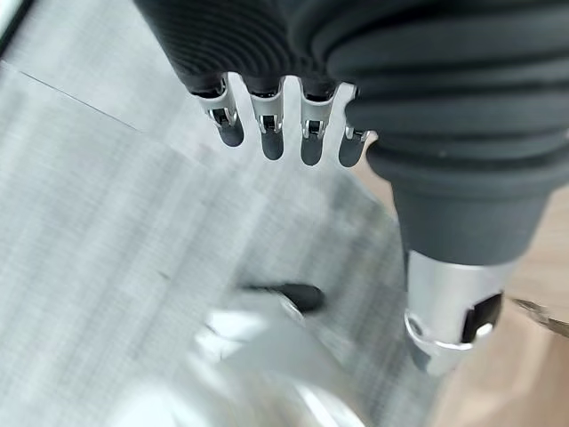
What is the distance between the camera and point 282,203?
605 millimetres

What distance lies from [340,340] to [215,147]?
19.51 inches

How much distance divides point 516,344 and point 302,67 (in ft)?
2.25

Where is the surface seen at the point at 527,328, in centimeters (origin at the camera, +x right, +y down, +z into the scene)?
(46.1, 19.4, 54.1)

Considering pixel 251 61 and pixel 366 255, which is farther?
pixel 366 255

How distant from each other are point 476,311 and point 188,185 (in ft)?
2.00

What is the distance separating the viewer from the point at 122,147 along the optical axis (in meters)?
0.60

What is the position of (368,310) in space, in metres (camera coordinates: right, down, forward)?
(0.167, 0.175, 0.596)

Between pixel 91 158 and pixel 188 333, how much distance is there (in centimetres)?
42.6

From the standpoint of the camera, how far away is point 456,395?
1.812 feet

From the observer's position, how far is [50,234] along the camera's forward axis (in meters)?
0.59

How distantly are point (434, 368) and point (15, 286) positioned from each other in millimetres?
800

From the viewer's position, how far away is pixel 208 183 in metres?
0.60

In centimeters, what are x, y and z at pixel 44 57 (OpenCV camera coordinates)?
(-54.3, -38.0, 61.1)

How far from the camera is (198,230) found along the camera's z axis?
596 millimetres

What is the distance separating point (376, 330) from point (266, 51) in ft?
2.02

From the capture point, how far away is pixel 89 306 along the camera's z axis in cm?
58.1

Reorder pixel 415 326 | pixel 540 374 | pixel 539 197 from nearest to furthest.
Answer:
pixel 539 197 → pixel 415 326 → pixel 540 374

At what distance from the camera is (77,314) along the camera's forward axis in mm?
579

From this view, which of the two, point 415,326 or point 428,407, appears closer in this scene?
point 415,326

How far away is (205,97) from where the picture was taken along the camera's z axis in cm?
13.0

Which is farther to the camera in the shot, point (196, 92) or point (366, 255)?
point (366, 255)

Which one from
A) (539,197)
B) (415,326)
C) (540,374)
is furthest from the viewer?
(540,374)
